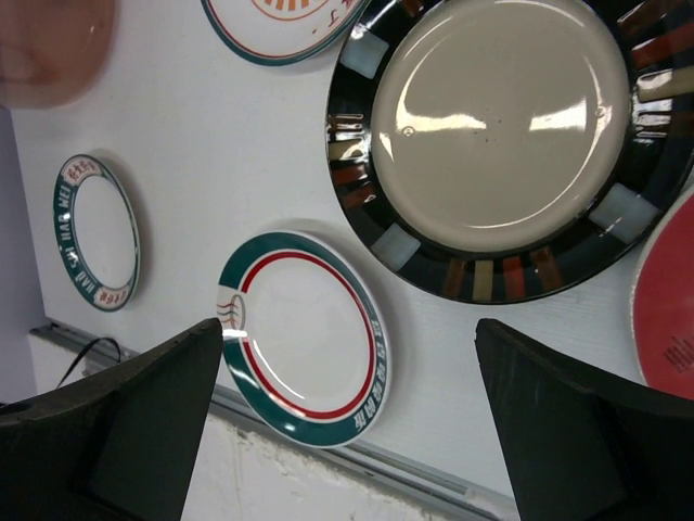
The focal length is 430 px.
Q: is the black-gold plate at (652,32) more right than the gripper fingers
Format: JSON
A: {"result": true}
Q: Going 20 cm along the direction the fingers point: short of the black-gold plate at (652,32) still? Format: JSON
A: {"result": false}
